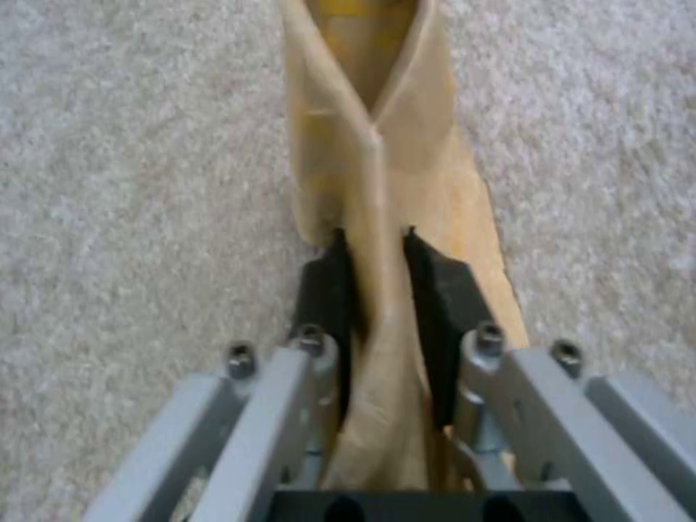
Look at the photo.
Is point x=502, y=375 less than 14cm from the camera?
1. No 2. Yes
2
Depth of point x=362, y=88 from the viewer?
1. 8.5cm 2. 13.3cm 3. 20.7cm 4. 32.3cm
2
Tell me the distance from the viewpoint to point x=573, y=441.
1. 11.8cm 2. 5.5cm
2
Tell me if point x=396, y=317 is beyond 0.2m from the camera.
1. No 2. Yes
1
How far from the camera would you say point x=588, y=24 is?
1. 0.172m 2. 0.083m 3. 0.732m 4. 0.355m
1
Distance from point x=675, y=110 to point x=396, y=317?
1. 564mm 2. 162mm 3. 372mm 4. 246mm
2
